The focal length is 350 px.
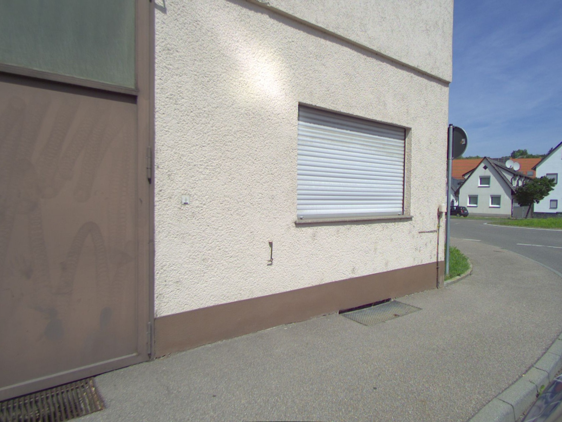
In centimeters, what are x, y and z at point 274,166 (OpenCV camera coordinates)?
(-7, -45, 366)

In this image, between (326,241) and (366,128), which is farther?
(366,128)

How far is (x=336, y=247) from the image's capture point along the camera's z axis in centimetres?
424

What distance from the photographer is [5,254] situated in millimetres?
2327

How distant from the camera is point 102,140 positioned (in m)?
2.66

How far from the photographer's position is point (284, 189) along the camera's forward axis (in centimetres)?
375

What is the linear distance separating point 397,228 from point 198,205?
3018mm

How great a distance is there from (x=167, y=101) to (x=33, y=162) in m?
1.08

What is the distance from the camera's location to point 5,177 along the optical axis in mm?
2326

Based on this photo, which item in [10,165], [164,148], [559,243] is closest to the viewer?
[10,165]

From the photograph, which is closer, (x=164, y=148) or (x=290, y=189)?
(x=164, y=148)

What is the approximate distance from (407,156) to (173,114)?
3.59 m

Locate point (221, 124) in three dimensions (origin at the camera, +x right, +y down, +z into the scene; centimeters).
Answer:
(-56, -79, 329)

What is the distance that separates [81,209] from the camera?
8.50 ft

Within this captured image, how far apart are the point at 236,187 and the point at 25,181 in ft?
5.43

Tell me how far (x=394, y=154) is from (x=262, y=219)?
251 centimetres

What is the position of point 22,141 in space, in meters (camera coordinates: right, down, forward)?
(-1.74, -0.45, 2.36)

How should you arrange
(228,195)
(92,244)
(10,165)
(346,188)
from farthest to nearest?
1. (346,188)
2. (228,195)
3. (92,244)
4. (10,165)

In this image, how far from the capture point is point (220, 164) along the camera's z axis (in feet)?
10.8

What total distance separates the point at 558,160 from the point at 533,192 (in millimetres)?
7265

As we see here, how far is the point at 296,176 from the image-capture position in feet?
12.7

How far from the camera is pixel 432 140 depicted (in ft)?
17.9

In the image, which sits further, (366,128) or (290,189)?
(366,128)
